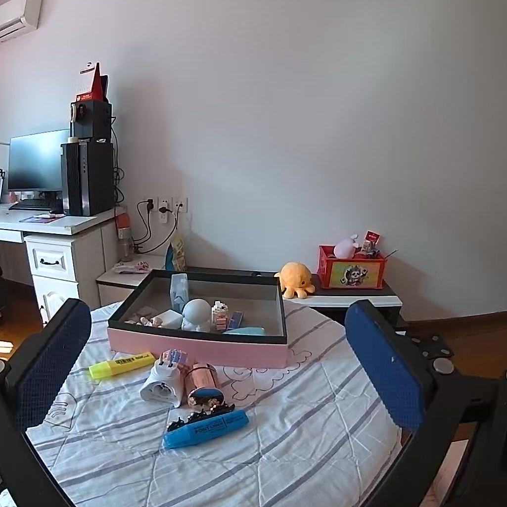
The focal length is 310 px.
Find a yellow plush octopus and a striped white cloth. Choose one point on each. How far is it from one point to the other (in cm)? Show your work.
Yellow plush octopus: at (294, 275), depth ~ 134.8 cm
Striped white cloth: at (321, 438), depth ~ 27.0 cm
Difference in the image plane ~ 23.8 cm
Depth difference = 134.8 - 27.0 = 107.8 cm
Straight-line distance = sqrt(difference in the image plane**2 + depth difference**2) = sqrt(23.8**2 + 107.8**2) = 110.4 cm
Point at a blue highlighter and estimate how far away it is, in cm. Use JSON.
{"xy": [192, 434], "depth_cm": 27.7}
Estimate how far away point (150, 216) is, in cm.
170.2
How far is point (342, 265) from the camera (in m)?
1.382
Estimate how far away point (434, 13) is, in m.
1.224
